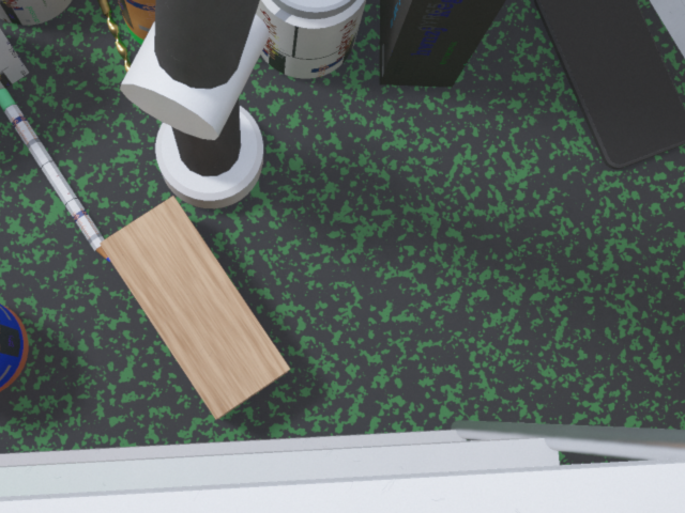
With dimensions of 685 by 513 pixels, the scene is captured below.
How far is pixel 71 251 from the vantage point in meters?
0.665

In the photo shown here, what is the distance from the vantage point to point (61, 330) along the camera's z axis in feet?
2.154

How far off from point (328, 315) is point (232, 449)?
109mm

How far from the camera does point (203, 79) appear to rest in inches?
17.75

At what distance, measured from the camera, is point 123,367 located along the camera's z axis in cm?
65.6

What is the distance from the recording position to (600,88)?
707mm

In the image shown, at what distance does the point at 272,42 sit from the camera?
64.6 cm

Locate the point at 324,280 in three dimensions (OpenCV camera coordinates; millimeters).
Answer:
(-12, 16, 677)

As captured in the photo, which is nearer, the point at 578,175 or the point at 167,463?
the point at 167,463

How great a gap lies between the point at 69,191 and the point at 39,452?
171mm

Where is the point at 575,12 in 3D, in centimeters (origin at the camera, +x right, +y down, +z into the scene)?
(16.4, -17.3, 71.4)

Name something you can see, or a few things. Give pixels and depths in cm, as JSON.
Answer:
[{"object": "block", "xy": [195, 307], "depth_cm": 60.5}, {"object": "pencil", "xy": [50, 170], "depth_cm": 66.3}]

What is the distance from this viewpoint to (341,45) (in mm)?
650

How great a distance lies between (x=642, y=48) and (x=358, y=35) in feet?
0.660

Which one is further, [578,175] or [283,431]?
[578,175]

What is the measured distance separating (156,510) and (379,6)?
52.8cm

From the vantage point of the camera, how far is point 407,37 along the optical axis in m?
0.613

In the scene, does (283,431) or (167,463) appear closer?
(167,463)
